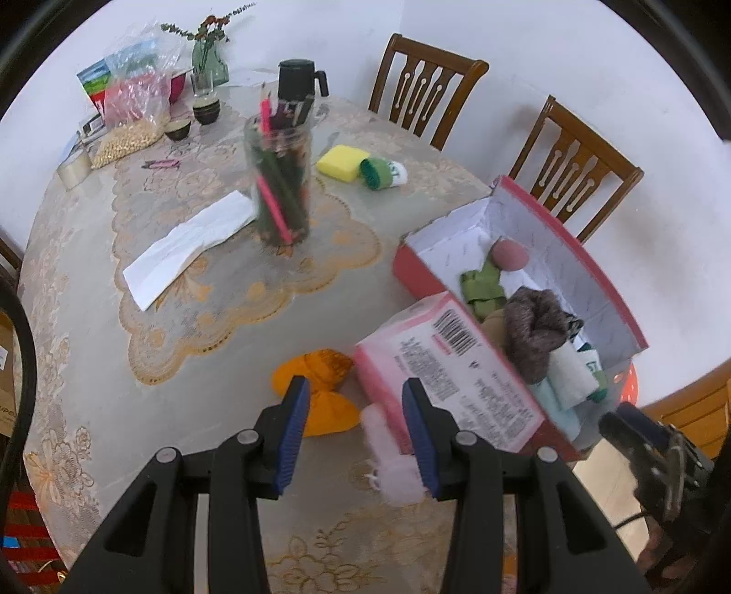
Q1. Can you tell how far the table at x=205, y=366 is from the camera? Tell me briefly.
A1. The range from the camera to the table at x=205, y=366 is 0.220 m.

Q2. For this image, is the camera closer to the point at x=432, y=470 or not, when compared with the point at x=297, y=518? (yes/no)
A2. yes

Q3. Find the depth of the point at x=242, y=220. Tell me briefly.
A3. In this image, the depth of the point at x=242, y=220 is roughly 0.287 m.

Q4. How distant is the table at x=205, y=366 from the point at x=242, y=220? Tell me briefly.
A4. The point at x=242, y=220 and the table at x=205, y=366 sit about 0.166 m from each other.

